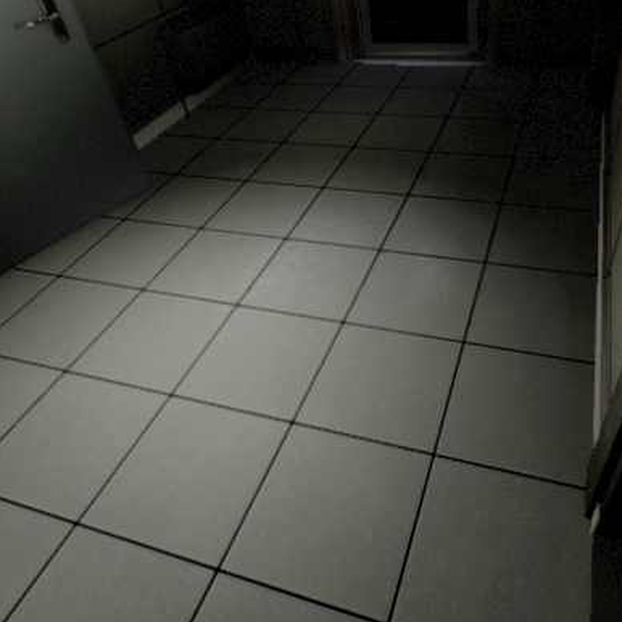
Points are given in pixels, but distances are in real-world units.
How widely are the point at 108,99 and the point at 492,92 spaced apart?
8.19ft

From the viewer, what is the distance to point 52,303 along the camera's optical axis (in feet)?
8.48

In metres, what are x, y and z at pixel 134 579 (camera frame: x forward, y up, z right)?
(1.55, -0.75, -0.48)

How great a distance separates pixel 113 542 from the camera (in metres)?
1.64

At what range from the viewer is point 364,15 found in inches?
167

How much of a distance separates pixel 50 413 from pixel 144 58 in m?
2.63

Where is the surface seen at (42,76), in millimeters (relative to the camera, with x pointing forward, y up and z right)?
(2610, 1100, -1223)

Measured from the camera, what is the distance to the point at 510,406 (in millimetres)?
1680

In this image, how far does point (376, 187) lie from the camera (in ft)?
9.39

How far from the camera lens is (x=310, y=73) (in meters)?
4.39

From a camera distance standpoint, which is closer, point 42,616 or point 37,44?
point 42,616

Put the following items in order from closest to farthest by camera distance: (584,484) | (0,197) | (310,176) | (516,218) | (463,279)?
(584,484), (463,279), (516,218), (0,197), (310,176)

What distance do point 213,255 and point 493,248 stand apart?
4.48 feet

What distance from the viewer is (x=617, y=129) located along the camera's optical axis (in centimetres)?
224

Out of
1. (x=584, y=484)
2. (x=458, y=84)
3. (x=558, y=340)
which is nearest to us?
(x=584, y=484)

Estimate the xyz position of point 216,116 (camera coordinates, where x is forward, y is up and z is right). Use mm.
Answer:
(3973, 1453, -667)

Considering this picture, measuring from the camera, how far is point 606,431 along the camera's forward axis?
122cm

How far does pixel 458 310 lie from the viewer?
2.05m

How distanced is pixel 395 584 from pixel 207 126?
133 inches

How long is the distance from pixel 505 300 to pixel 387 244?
0.67 meters

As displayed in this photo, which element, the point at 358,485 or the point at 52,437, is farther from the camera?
the point at 52,437

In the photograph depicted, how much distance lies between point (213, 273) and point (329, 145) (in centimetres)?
132

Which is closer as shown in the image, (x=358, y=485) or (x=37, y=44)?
(x=358, y=485)
